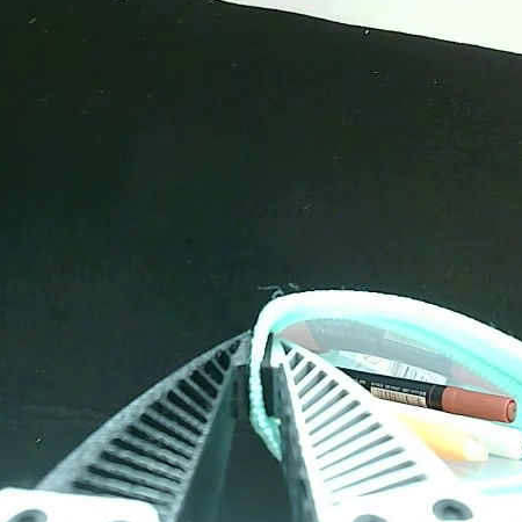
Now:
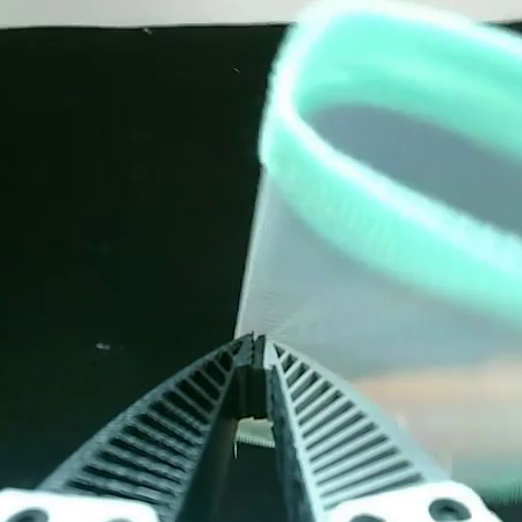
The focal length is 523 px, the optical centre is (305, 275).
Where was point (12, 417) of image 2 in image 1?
[187, 264]
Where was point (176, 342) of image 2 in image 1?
[333, 231]
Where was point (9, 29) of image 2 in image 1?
out of view
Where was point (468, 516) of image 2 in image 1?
on the gripper
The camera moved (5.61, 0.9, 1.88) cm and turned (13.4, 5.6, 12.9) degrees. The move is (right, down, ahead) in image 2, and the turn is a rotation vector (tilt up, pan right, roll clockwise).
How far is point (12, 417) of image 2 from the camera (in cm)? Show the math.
In image 1: (187, 264)
Lens distortion: small
Without the rotation = (187, 264) rotated by (-13.4, -5.6, -12.9) degrees = (143, 423)
Shift in x = 143 - 12 = 131 px
Pixels from centre = 143 - 305 = -162 px
Depth = (focal length * move right - pixels from centre * move ahead) / shift = (523 * 5.61 - (-162) * 1.88) / 131 = (2934.03 - (-304.56)) / 131 = 3238.59 / 131 = 24.7 cm
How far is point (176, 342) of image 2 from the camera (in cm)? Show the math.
In image 1: (333, 231)
Lens distortion: small
Without the rotation = (333, 231) rotated by (-13.4, -5.6, -12.9) degrees = (285, 354)
Shift in x = 285 - 176 = 109 px
Pixels from centre = 285 - 305 = -20 px
Depth = (focal length * move right - pixels from centre * move ahead) / shift = (523 * 5.61 - (-20) * 1.88) / 109 = (2934.03 - (-37.6)) / 109 = 2971.63 / 109 = 27.3 cm
